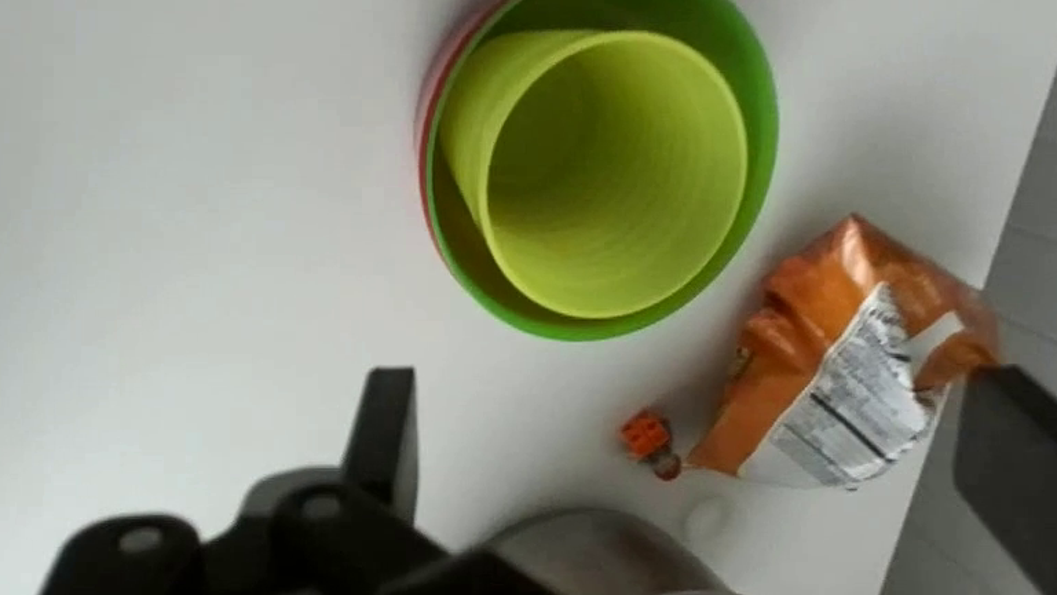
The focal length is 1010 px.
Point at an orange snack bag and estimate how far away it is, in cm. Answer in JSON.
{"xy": [870, 329], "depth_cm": 39.7}
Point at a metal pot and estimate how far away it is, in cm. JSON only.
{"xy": [595, 552], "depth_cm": 41.5}
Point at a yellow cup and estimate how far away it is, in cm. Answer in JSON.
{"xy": [588, 119], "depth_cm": 36.1}
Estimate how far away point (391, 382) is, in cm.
14.9
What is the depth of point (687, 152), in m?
0.328
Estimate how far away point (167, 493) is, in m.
0.372
